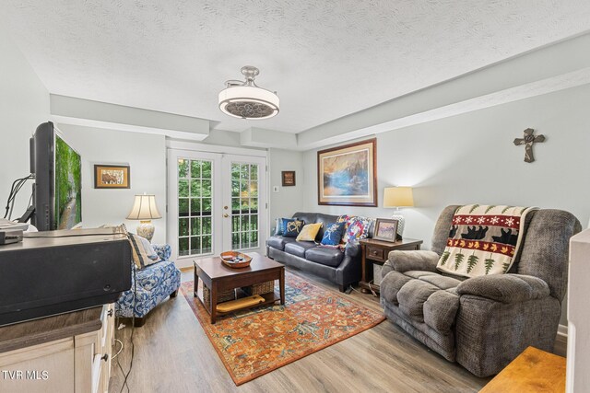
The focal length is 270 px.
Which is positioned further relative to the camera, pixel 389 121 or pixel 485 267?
pixel 389 121

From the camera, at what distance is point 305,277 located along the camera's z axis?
3.81 metres

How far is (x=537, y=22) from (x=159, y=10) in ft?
7.83

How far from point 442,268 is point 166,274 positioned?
2695mm

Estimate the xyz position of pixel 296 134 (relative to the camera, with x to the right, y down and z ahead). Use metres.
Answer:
(0.03, -1.13, 4.92)

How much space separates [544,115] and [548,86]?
0.26m

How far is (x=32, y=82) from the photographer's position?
2299mm

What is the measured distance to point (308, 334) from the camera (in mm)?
2275

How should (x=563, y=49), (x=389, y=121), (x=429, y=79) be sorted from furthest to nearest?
(x=389, y=121)
(x=429, y=79)
(x=563, y=49)

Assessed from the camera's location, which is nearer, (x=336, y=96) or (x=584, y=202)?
(x=584, y=202)

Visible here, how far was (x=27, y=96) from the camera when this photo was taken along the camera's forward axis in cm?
214

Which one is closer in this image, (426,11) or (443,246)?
(426,11)

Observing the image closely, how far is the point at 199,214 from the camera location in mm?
4430

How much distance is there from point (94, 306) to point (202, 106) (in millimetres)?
2915

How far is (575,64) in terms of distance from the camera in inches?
76.9

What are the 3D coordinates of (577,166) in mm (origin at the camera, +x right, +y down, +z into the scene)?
(2328, -251, 2221)

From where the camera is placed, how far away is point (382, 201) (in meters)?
3.89

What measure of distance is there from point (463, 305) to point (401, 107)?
2208mm

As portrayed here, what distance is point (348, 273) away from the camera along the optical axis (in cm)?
321

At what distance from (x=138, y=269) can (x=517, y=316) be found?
3.11m

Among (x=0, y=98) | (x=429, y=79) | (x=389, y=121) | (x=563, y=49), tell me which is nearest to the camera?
(x=0, y=98)

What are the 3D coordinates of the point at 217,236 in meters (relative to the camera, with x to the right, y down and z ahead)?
(-1.32, 0.69, 4.56)

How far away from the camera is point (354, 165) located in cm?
430
